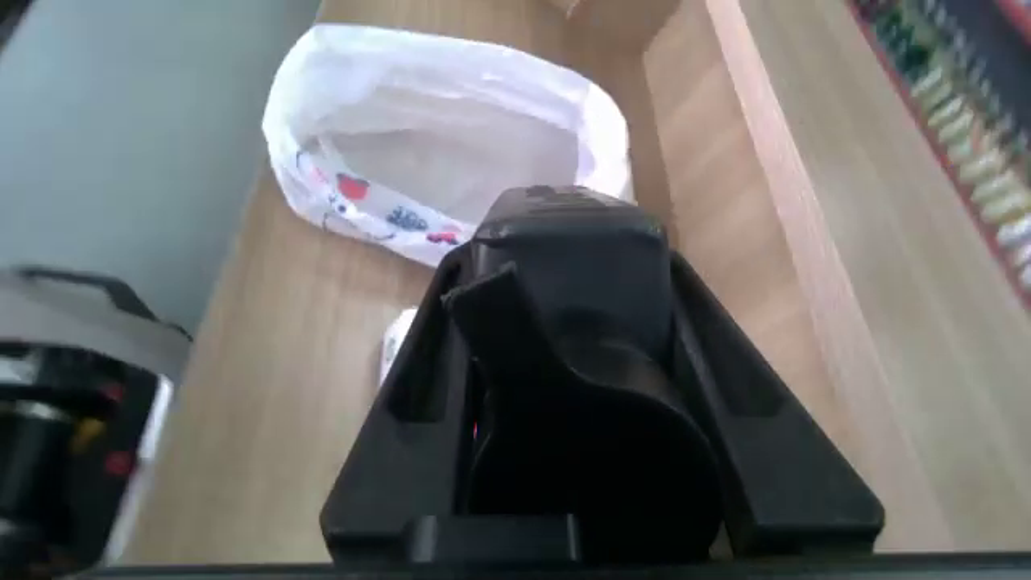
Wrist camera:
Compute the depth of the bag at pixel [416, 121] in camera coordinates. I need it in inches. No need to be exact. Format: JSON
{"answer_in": 21}
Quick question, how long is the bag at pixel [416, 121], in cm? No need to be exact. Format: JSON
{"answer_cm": 31}
